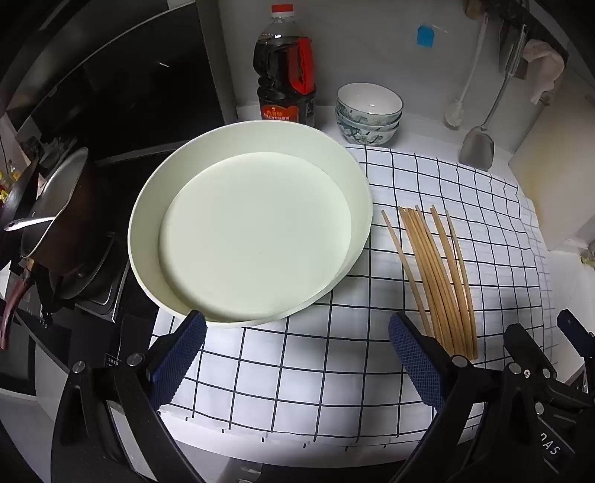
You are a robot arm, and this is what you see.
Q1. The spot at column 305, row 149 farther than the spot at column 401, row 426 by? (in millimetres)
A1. Roughly 136 mm.

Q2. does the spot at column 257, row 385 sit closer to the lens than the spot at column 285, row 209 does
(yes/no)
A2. Yes

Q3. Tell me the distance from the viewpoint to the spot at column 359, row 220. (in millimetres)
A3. It's about 252 mm away.

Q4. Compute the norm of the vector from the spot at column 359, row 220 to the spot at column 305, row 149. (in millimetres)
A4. Straight line: 145 mm.

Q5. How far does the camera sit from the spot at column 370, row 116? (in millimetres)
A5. Roughly 297 mm.

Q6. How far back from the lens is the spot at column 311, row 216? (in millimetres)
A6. About 288 mm.

